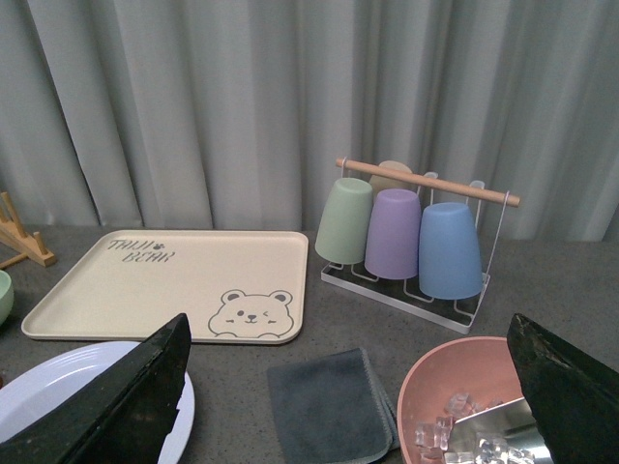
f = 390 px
Q: distance left right from fingers to the plate located at 26,398?
A: Probably 0.304 m left.
Q: Along the tool's pointing axis, how far past the tip is the plate located at 26,398?
A: Roughly 0.183 m ahead of the tips.
Q: Do the fingers need to come up or go down in the wrist cam's view to aim at the plate located at 26,398?
A: Needs to go down.
